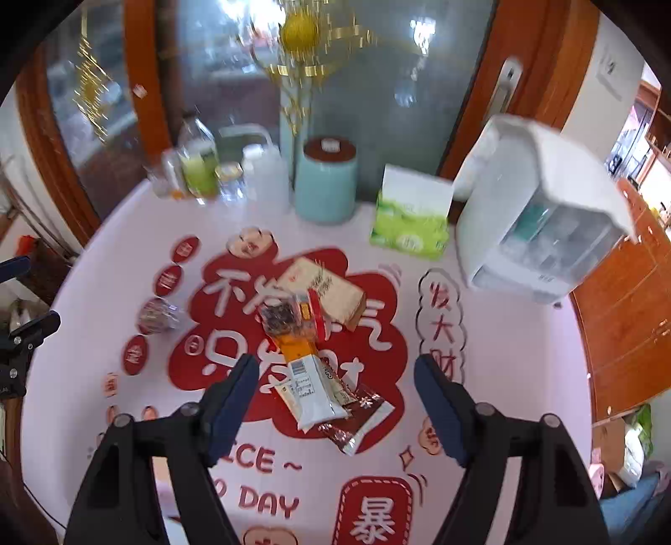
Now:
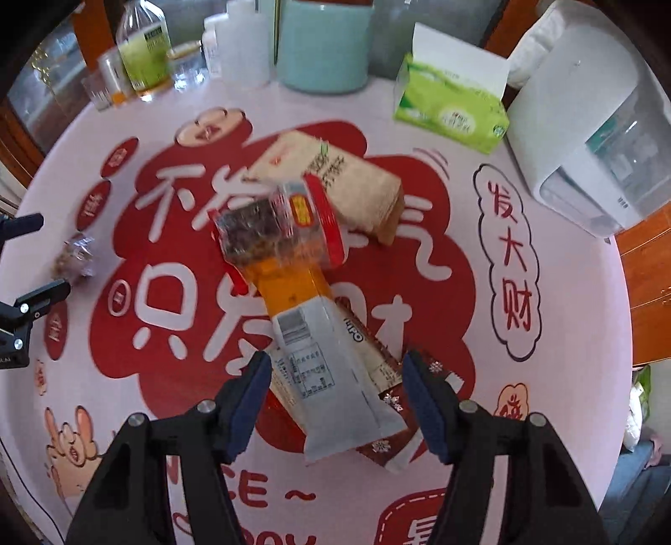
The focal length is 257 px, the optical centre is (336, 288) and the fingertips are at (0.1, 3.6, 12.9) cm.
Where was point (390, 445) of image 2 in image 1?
[345, 436]
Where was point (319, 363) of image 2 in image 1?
[309, 383]
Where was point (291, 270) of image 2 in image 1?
[298, 341]
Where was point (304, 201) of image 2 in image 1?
[307, 306]
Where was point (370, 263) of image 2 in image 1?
[341, 340]
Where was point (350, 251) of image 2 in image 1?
[331, 333]
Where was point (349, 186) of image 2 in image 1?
[333, 297]
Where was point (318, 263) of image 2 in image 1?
[313, 339]
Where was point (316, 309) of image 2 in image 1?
[309, 360]
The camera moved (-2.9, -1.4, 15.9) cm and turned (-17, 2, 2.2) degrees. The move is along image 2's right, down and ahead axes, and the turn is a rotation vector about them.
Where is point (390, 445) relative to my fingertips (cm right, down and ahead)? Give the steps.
Match in image 1: (345, 436)
Lens distortion: large, but it mostly cancels out here
Without the rotation = (345, 436) rotated by (17, -2, -2.2) degrees = (339, 347)
Disparity in y = 347 − 445 = -98 px
Pixels from centre = 347 − 288 = 59 px
Depth = (focal length × move down − pixels from centre × move ahead) ÷ disparity = (257 × (-1.4) − 59 × 15.9) ÷ (-98) = (-359.8 − 938.1) ÷ (-98) = -1297.9 ÷ (-98) = 13.2 cm
Right of the camera ≈ 3.3 cm
Down from the camera ≈ 9.5 cm
Offset = (right, down, depth) − fingertips = (3.3, 9.5, 13.2) − (0.1, 3.6, 12.9) = (3.2, 5.9, 0.3) cm
Is that point where the fingertips would close? no
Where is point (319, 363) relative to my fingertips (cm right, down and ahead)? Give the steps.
Match in image 1: (309, 383)
Lens distortion: too large to triangulate
Estimated depth ≈ 12.4 cm
Right of the camera ≈ -0.9 cm
Down from the camera ≈ 3.8 cm
Offset = (right, down, depth) − fingertips = (-0.9, 3.8, 12.4) − (0.1, 3.6, 12.9) = (-1.0, 0.2, -0.5) cm
Is that point where the fingertips would close? yes
